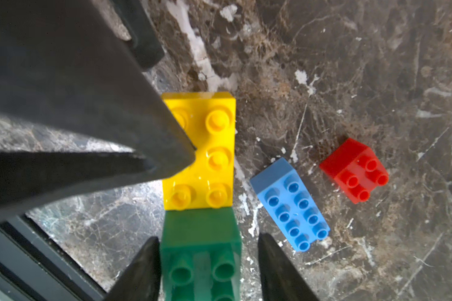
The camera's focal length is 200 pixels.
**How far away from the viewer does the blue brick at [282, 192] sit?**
I'd say 0.145 metres.

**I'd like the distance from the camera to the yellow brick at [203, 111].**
Estimated at 0.081 metres.

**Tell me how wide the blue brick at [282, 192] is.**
Probably around 0.031 metres.

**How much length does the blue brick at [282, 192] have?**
I'd say 0.067 metres.

